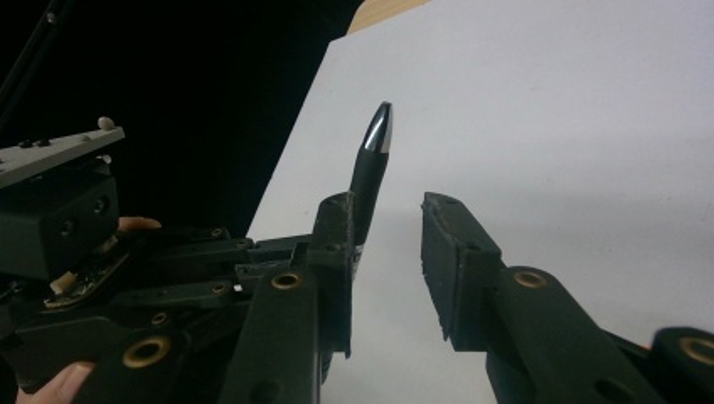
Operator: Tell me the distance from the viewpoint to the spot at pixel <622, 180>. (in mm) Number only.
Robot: 208
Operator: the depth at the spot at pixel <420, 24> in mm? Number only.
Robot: 413
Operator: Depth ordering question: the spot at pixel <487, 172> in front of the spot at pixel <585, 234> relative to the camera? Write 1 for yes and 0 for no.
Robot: 0
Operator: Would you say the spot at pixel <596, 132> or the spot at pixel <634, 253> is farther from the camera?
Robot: spot at pixel <596, 132>
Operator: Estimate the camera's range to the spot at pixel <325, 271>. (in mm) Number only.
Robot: 73
